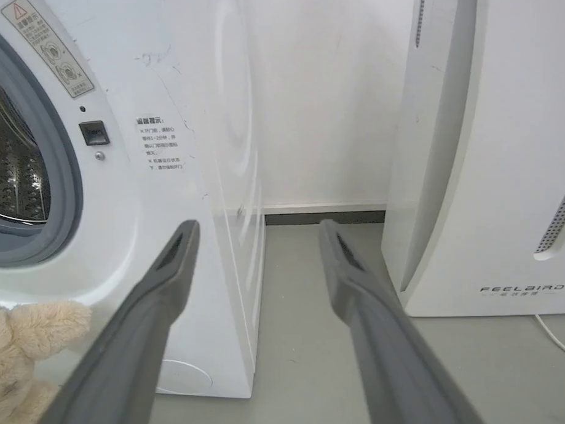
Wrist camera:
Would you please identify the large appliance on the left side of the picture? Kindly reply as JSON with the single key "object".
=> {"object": "washing machine"}
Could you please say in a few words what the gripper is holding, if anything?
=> Nothing, it's empty
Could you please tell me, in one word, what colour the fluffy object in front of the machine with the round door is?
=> Beige
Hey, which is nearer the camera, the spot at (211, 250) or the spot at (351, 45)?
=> The spot at (211, 250)
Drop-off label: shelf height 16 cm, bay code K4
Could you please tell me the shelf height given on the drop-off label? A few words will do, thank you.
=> 16 cm
